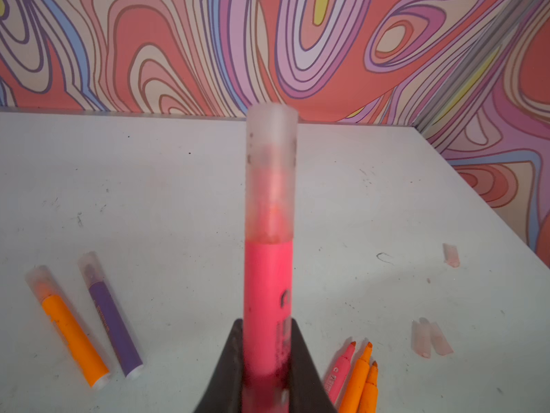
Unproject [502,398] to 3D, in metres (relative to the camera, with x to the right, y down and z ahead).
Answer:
(0.282, 0.224, 0.309)

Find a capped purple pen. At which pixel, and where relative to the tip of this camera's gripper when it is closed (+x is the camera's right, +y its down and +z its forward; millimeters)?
(112, 314), offset (-161, 54, 134)

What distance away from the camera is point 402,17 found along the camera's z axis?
490 mm

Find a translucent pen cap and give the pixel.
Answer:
(271, 171)

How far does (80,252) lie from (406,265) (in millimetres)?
463

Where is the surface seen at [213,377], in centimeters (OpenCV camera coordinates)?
(-1.6, 4.2, 6.0)

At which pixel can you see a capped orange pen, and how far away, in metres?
[73, 332], 0.208 metres

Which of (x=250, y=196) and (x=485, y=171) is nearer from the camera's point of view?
(x=250, y=196)

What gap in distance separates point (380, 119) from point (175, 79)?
0.563 m

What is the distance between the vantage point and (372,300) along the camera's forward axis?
335 millimetres

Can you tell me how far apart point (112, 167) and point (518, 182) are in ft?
2.773

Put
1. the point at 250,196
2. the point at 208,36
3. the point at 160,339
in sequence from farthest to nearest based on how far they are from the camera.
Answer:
the point at 208,36
the point at 160,339
the point at 250,196

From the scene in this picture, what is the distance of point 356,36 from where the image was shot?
48.9 centimetres

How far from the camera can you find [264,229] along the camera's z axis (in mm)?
65

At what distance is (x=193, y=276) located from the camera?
0.281 metres

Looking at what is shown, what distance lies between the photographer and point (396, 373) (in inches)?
11.36

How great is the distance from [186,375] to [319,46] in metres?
0.558

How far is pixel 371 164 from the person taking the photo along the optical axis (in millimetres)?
533

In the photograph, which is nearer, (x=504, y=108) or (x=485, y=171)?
(x=504, y=108)

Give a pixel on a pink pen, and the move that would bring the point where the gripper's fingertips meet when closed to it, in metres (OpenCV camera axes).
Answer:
[267,304], offset (0.004, -0.024, -0.028)

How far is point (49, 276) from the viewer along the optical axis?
0.235m
